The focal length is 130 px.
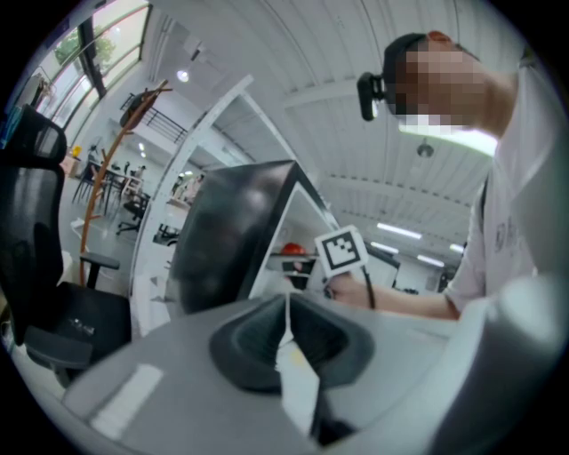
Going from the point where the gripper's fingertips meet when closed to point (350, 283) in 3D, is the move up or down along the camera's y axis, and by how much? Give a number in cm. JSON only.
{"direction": "down", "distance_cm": 4.2}

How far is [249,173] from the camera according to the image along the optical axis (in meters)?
0.224

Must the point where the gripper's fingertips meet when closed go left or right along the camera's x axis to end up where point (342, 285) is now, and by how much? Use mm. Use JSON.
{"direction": "right", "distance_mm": 88}

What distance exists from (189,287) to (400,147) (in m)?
2.409

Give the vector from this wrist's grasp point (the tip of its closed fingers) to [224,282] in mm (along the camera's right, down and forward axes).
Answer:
(-101, 30, 75)

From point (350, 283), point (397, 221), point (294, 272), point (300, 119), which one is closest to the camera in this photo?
point (350, 283)

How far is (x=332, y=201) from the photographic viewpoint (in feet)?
13.333

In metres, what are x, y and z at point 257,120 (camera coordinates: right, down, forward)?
(-0.200, -0.749, 0.780)

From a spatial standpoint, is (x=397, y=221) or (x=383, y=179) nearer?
(x=383, y=179)

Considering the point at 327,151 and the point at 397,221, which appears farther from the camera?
the point at 397,221

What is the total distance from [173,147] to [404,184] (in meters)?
6.832

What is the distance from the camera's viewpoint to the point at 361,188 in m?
2.600

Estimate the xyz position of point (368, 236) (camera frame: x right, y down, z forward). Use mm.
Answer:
(3179, 367, 4682)

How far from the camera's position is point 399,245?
168.14 inches

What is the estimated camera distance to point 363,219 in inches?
160.89

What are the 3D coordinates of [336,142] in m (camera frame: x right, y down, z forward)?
(0.808, -1.359, 1.861)

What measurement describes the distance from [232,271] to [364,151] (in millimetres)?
2405

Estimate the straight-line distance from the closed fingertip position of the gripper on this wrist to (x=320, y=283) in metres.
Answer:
0.113

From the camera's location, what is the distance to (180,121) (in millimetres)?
3355

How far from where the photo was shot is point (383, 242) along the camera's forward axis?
14.415 ft

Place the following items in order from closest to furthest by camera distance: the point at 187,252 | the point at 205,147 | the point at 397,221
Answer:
the point at 187,252 < the point at 205,147 < the point at 397,221

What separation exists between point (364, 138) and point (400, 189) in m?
1.280

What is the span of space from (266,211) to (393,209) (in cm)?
383.3

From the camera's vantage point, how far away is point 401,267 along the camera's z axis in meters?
4.320

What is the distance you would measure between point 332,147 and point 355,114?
760 millimetres

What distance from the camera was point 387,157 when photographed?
5.315 ft
